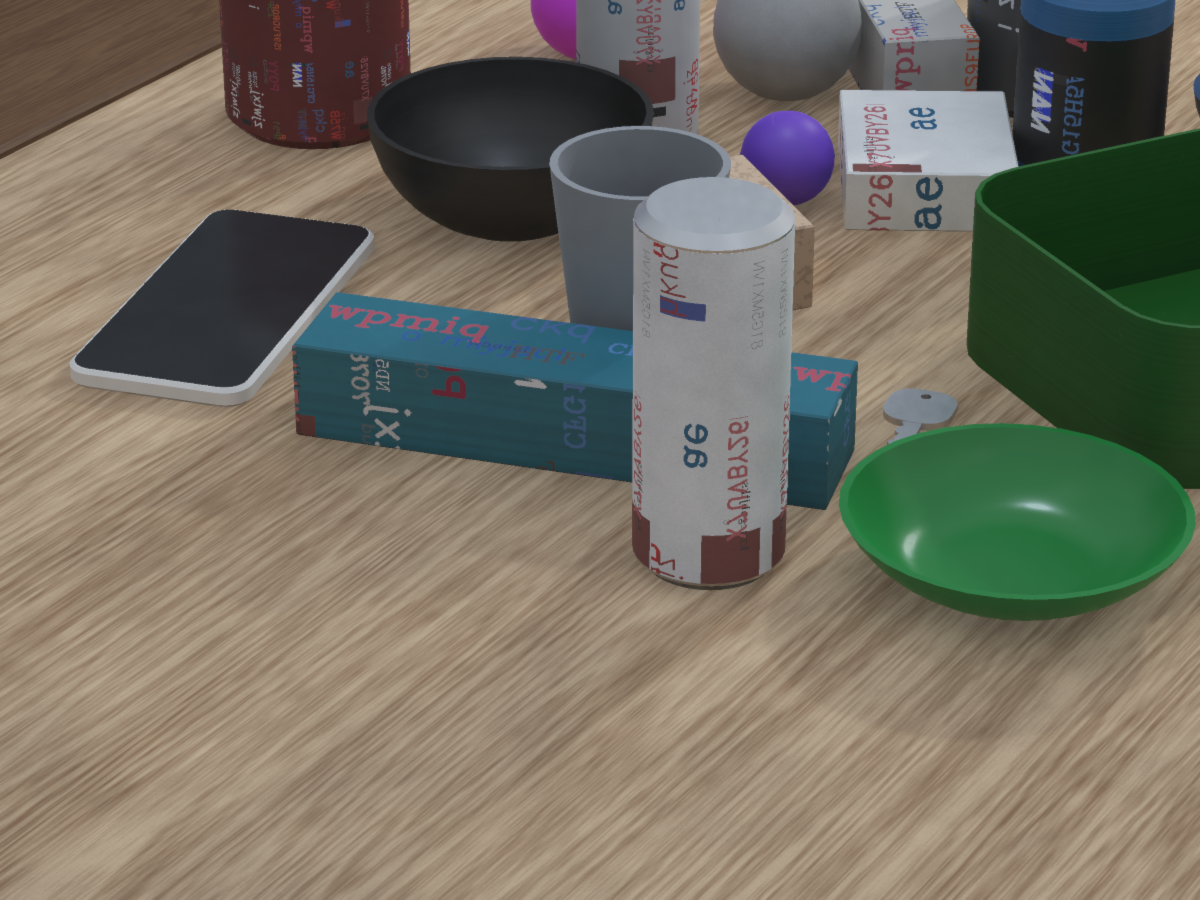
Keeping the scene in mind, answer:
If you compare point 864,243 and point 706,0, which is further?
point 706,0

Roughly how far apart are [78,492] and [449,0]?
0.496 m

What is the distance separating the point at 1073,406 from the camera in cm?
125.2

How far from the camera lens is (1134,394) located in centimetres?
121.7

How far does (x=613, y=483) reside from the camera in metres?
1.230

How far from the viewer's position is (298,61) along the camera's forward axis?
57.68 inches

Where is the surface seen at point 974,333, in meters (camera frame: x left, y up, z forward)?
(-0.144, 0.045, 1.309)

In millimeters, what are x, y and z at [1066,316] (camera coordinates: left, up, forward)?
(-170, 49, 1243)

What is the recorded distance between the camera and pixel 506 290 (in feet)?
4.489

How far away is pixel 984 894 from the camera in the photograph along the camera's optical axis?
1.012m

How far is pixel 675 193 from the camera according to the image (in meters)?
1.128

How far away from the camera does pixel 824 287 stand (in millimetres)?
1371

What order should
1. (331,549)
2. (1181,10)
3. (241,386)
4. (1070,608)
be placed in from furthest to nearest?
(1181,10)
(241,386)
(331,549)
(1070,608)

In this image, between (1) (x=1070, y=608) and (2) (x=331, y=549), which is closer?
(1) (x=1070, y=608)

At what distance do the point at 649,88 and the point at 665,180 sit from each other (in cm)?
16.9

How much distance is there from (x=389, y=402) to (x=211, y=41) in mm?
1551

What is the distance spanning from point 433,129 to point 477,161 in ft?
0.077
